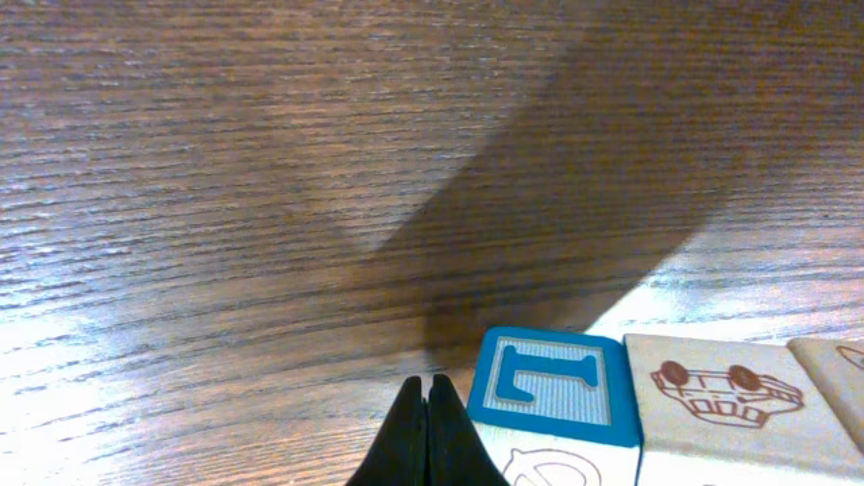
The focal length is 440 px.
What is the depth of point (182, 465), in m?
0.096
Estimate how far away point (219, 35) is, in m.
0.069
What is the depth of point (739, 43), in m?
0.095
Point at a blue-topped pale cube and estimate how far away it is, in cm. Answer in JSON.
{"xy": [550, 400], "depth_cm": 8.1}
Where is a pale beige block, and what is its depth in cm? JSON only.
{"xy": [743, 429], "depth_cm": 7.4}
